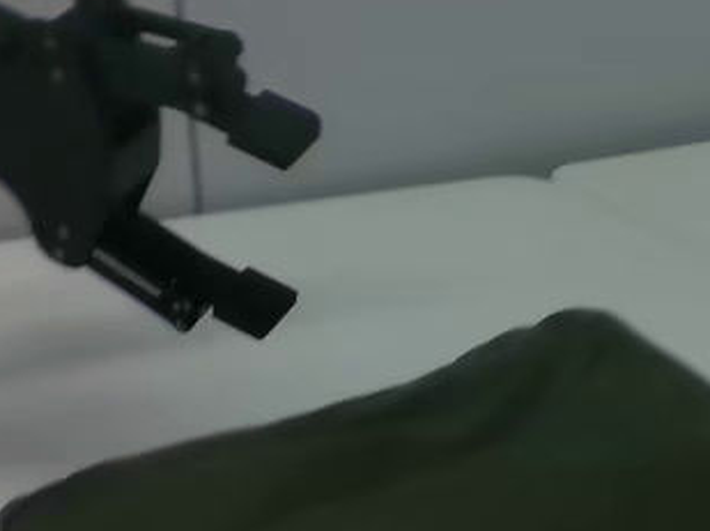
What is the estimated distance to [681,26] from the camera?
0.901m

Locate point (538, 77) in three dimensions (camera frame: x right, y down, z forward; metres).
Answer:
(0.116, -0.120, 0.873)

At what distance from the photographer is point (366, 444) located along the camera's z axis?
1.594 ft

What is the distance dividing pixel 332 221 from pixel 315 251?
56mm

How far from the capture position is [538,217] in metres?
0.768

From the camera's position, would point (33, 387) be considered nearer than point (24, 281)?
Yes

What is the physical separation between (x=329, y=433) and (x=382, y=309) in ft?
0.487

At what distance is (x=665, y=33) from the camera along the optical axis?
0.899m

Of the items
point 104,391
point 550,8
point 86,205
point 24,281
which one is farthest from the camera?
point 550,8

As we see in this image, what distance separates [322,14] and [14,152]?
36.8 cm

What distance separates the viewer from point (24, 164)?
0.466 metres

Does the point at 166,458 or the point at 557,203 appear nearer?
the point at 166,458

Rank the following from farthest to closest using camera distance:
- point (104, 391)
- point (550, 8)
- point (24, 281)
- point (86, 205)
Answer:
point (550, 8) → point (24, 281) → point (104, 391) → point (86, 205)

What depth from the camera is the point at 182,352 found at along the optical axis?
0.602 meters

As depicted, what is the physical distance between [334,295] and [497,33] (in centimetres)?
26.4

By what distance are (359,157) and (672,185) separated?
0.190 meters

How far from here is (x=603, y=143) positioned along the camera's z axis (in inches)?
35.76

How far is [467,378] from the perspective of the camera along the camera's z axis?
54.3 centimetres

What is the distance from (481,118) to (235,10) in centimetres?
17.3

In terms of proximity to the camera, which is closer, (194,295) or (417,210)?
(194,295)

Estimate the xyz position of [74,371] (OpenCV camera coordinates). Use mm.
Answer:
(-113, 43, 591)

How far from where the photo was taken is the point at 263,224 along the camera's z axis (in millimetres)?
778

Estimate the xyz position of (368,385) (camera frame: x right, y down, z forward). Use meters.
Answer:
(0.006, 0.048, 0.560)
